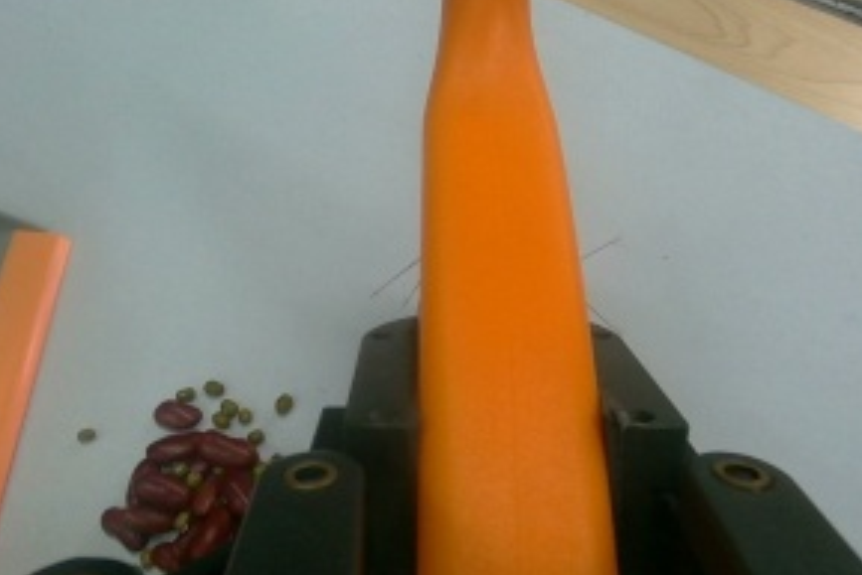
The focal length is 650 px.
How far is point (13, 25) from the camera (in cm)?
27.7
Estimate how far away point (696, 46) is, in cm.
29.8
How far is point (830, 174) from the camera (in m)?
0.232
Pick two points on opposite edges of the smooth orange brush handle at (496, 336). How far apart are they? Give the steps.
Actual size ≈ 2.2 cm
Opposite edges: (422, 336), (589, 336)
Size in pixels = 589 - 422 = 167 px
